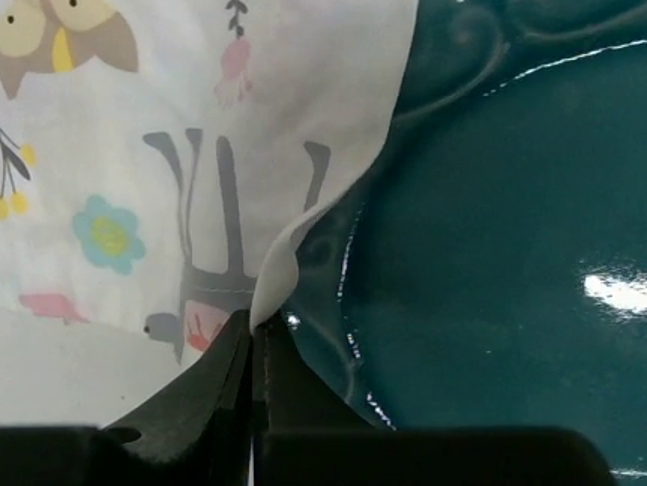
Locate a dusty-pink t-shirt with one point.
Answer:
dusty-pink t-shirt not visible
